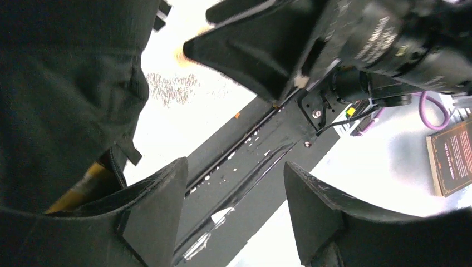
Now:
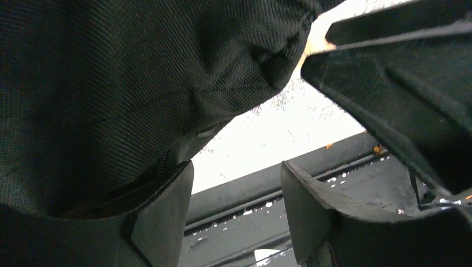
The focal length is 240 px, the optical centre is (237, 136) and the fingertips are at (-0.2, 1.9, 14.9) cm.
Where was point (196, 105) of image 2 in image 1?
[102, 130]
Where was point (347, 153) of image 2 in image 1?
[254, 116]
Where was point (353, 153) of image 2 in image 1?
[259, 114]
